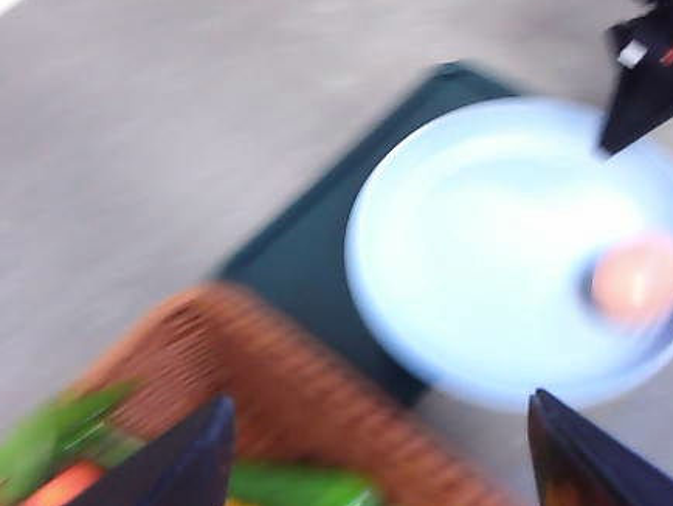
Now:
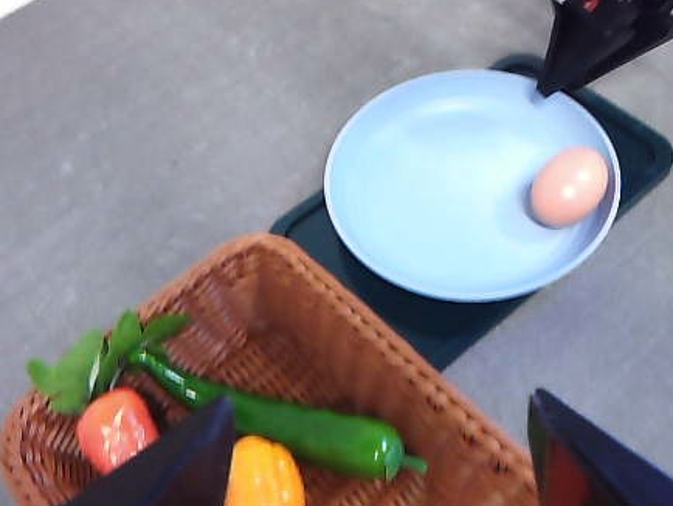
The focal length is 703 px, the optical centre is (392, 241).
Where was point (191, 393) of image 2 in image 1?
hidden
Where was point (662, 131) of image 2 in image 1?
hidden
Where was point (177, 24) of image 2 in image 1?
[99, 63]
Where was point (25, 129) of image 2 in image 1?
out of view
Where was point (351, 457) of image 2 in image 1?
out of view
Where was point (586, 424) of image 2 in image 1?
on the gripper
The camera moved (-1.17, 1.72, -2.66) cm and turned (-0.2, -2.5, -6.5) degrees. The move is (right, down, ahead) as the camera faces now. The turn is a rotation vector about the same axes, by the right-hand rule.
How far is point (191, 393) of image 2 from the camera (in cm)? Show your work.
Same point in image 1: hidden, so can't triangulate
Estimated depth: about 40.8 cm
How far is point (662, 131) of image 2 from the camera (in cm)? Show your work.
Same point in image 1: hidden, so can't triangulate
Estimated depth: about 53.8 cm
